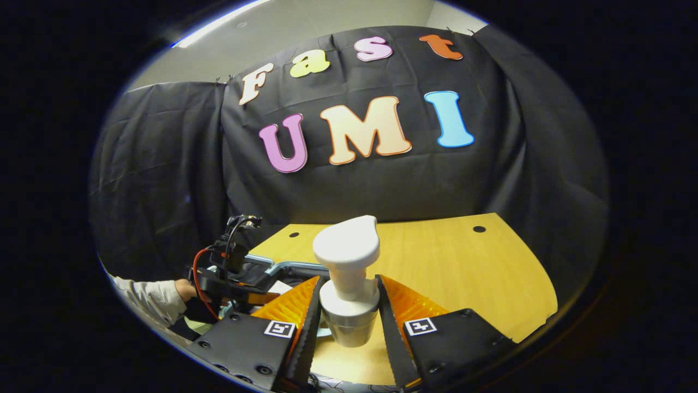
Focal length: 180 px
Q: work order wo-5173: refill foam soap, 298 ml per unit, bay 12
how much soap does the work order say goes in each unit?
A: 298 ml
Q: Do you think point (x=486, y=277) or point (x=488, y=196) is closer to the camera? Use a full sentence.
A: Of point (x=486, y=277) and point (x=488, y=196), the lower depth value goes to point (x=486, y=277).
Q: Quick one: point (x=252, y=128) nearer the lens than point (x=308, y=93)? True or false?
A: false
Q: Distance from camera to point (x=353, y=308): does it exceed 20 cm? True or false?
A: false
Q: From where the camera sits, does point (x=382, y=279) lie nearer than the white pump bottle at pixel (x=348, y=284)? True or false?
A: false
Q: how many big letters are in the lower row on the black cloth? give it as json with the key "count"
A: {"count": 3}
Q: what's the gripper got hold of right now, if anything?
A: a white pump-style bottle
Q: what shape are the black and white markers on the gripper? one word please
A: square
